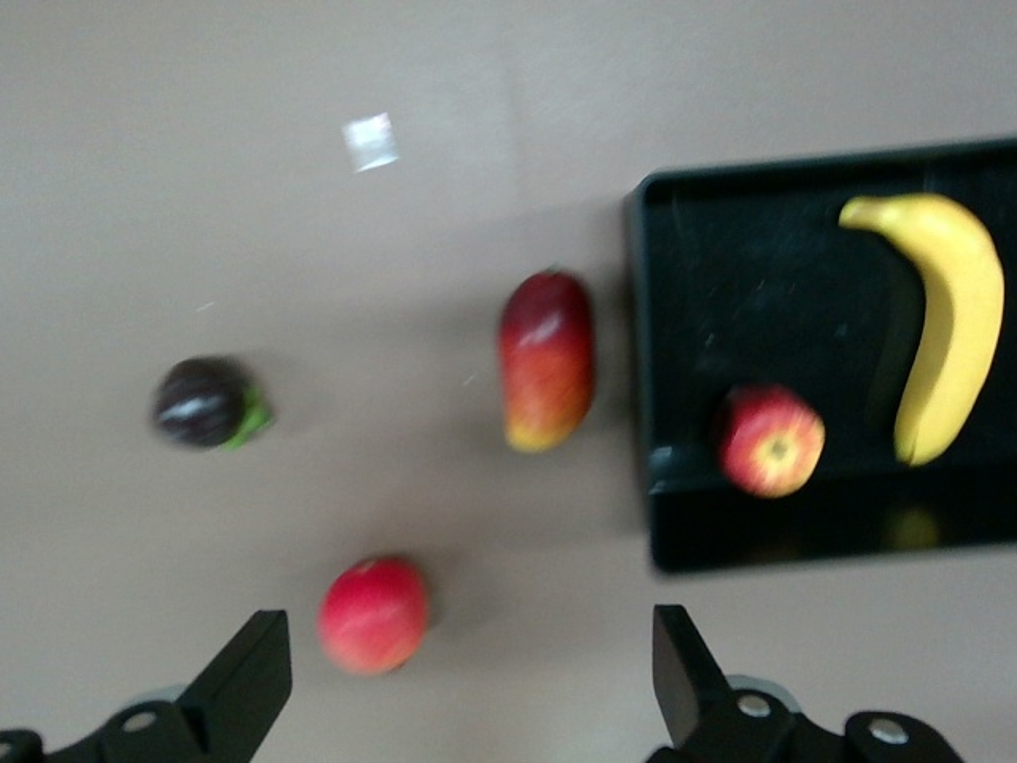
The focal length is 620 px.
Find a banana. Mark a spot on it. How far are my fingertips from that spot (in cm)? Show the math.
Where the fingertips would meet: pixel (474, 621), depth ≈ 16.4 cm
Banana: pixel (933, 231), depth ≈ 38.3 cm
Forward = object depth − fingertip depth = 38.3 − 16.4 = 21.9 cm
Right of the fingertips ≈ 27.4 cm
Down from the fingertips ≈ -16.1 cm
Total distance = √(forward² + right² + down²) = √(21.9² + 27.4² + (-16.1)²) = 38.6 cm
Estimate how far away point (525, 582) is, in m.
0.50
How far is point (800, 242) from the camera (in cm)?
41.3
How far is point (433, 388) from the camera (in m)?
0.45
